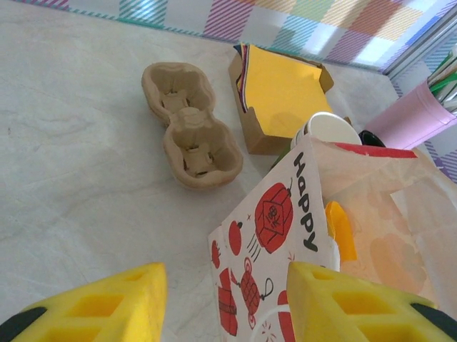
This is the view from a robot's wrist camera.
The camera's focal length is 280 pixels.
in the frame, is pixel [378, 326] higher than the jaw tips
No.
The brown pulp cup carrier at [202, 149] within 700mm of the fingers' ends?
Yes.
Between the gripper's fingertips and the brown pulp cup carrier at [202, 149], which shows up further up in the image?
The brown pulp cup carrier at [202, 149].
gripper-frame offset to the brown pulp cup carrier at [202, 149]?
34mm to the left, 90mm down, 344mm forward.
